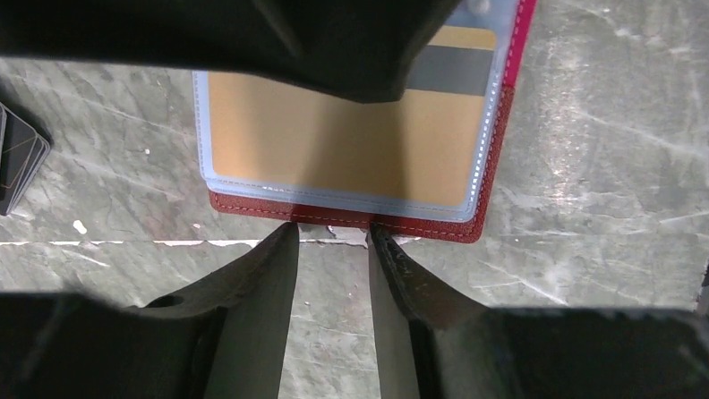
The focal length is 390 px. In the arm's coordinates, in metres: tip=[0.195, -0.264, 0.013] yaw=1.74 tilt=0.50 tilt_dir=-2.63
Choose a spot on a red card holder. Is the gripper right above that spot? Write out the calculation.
Red card holder: pixel (459, 233)
Going straight down, the gripper lands at: (334, 229)
Offset right in the image ≈ 0.047 m
Offset up in the image ≈ 0.004 m
Image right, in the arm's axes = (cos(yaw), sin(yaw)) = (cos(1.74), sin(1.74)) = (-0.168, 0.986)
Image up, in the arm's axes = (-sin(yaw), cos(yaw)) = (-0.986, -0.168)
Move = offset right × image right + offset up × image up = 0.047 × (-0.168, 0.986) + 0.004 × (-0.986, -0.168) = (-0.012, 0.046) m
New position = tip + move = (0.195, -0.264) + (-0.012, 0.046) = (0.183, -0.218) m
Distance to move = √((-0.012)² + 0.046²) = 0.048 m
Lined up (within 0.02 m)? 0.048 ≥ 0.02, so no
